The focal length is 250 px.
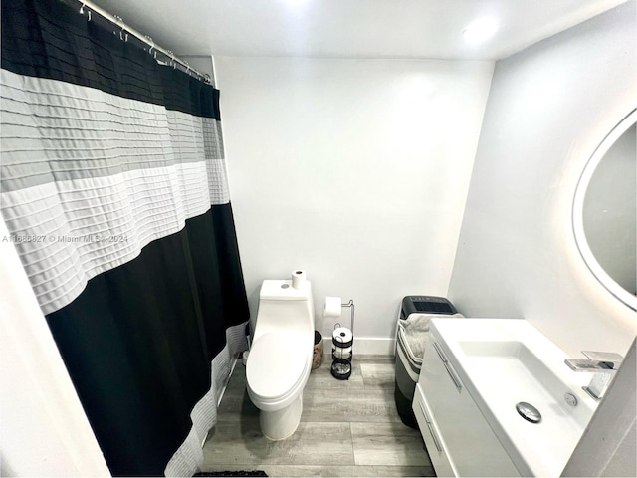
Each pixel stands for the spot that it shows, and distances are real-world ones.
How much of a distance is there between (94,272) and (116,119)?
49cm

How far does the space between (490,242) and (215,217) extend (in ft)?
5.46

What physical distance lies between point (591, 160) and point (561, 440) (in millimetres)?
970

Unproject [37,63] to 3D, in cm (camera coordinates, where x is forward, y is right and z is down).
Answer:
(60, -67, -42)

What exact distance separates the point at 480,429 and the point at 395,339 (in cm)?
119

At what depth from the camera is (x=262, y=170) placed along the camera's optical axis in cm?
166

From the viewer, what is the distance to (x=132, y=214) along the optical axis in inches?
34.9

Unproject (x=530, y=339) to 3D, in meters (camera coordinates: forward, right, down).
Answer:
(1.10, 0.93, 0.44)

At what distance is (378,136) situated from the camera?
5.18ft

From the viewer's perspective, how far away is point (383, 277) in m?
1.89

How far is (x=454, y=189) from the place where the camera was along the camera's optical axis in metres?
1.68

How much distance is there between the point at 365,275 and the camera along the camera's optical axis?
74.5 inches

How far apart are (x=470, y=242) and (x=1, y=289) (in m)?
1.93

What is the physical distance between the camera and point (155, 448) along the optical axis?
37.4 inches

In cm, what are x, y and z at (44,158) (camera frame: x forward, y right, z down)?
(61, -67, -20)

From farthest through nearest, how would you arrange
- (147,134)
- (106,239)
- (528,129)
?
(528,129)
(147,134)
(106,239)

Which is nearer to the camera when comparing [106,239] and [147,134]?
[106,239]

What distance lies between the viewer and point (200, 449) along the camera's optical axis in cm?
127

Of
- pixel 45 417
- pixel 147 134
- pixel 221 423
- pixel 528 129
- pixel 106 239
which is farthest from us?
pixel 221 423

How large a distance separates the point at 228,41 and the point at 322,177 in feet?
2.81

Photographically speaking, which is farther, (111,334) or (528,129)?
(528,129)

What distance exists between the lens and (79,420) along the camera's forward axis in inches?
16.8

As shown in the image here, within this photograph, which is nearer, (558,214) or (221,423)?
(558,214)
